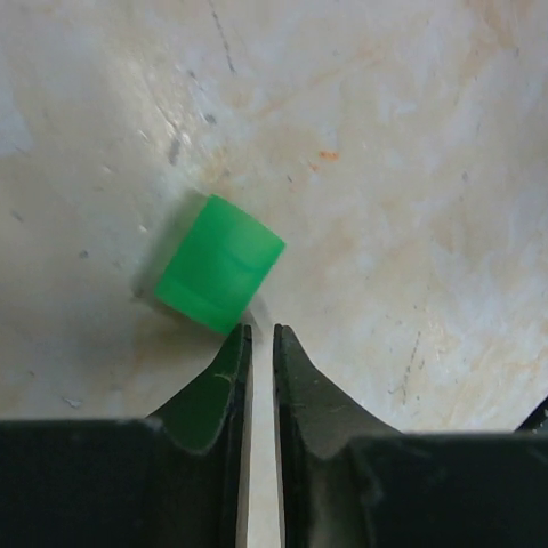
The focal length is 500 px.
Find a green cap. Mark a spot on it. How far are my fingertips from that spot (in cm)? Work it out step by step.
Where the fingertips would meet: at (262, 338), depth ≈ 14.9 cm
Green cap: at (228, 251), depth ≈ 13.4 cm
Ahead = object depth − fingertip depth = 13.4 − 14.9 = -1.5 cm
Right of the fingertips ≈ -0.9 cm
Down from the fingertips ≈ -2.5 cm
Straight-line distance = √(ahead² + right² + down²) = √((-1.5)² + (-0.9)² + (-2.5)²) = 3.1 cm
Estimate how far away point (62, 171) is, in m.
0.115
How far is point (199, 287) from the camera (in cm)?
13.4
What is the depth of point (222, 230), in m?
0.133
